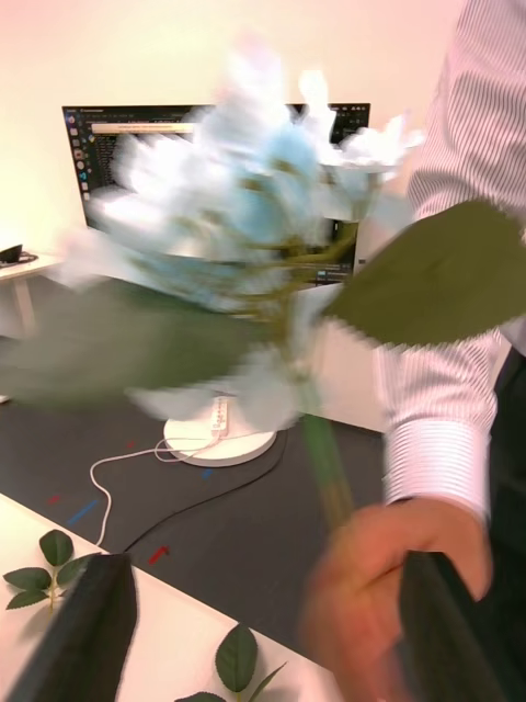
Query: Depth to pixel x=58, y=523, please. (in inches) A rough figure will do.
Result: Close to 64 in.
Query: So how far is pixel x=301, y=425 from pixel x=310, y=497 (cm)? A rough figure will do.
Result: Somewhere around 51 cm.
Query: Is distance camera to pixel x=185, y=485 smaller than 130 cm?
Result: No
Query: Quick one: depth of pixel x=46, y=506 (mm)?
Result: It's roughly 1711 mm from the lens.
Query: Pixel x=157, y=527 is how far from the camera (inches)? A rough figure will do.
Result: It's about 62 in away.
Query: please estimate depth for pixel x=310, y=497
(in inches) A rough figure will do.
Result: It's roughly 66 in from the lens.
